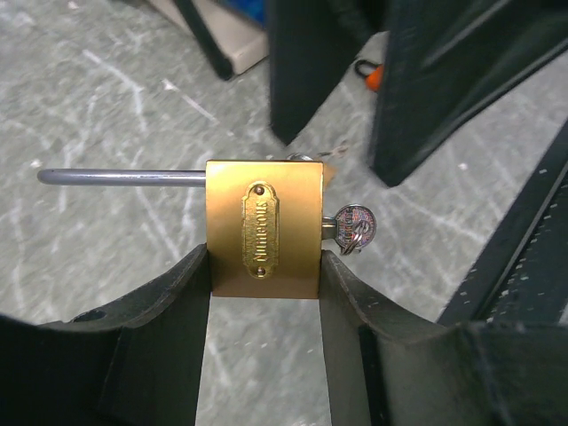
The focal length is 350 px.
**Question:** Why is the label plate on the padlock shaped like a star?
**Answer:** The label plate isn't a star; it is a long, narrow plate with rounded ends.

**Question:** Who is nearer to the camera, the key seen at 354,226 or the spot at pixel 66,66? Tell me briefly.
**Answer:** Going with the key seen at 354,226.

**Question:** Ranking the spot at pixel 182,395 and the spot at pixel 343,248 by distance from the camera, which comes out farther? Answer in a sentence.
**Answer:** I think the spot at pixel 343,248.

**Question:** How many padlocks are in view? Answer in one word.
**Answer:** One

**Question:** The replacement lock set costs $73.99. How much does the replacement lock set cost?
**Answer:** The replacement lock set costs $73.99.

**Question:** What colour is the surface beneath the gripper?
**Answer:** The surface is grey with paler marbled streaks.

**Question:** Need to know if the brass padlock seen at 264,227 is further from the camera than the spot at pixel 344,364. True or false?
**Answer:** true

**Question:** Could you check if the spot at pixel 145,141 is closer to the camera than 170 mm? True or false?
**Answer:** false

